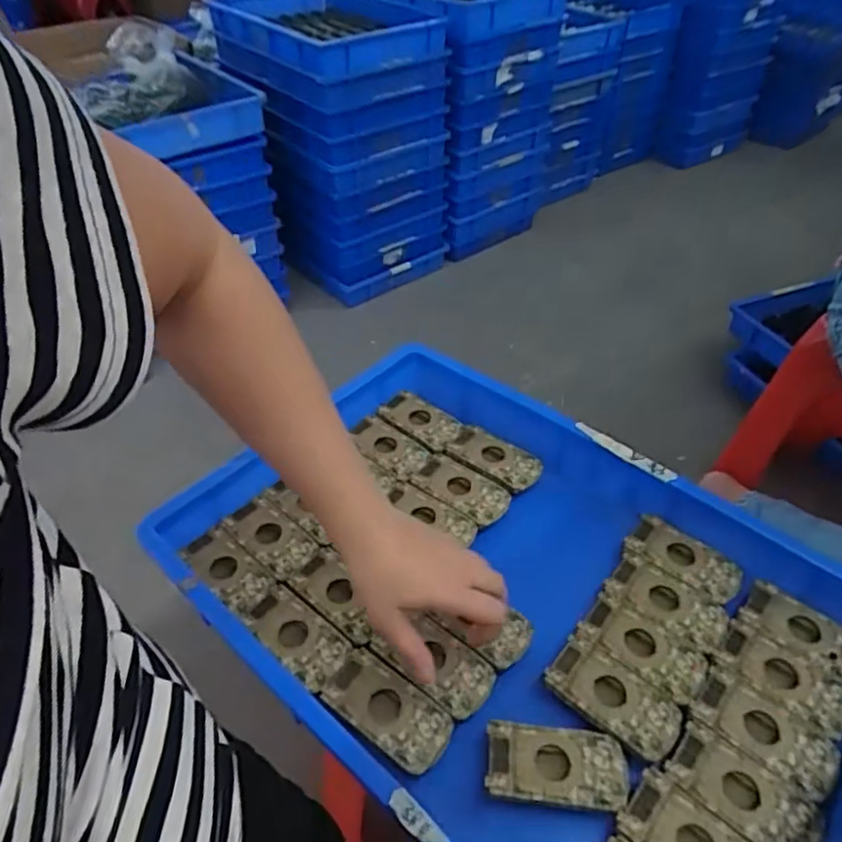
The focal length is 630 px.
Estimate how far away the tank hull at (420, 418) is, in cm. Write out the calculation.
Edges: (390, 400), (453, 441)
Physical size ≈ 8.5 cm
Apparent size = √((453 − 390)² + (441 − 400)²) = 75 px
Depth = focal length × physical size / apparent size = 630 × 8.5 / 75 = 71.4 cm
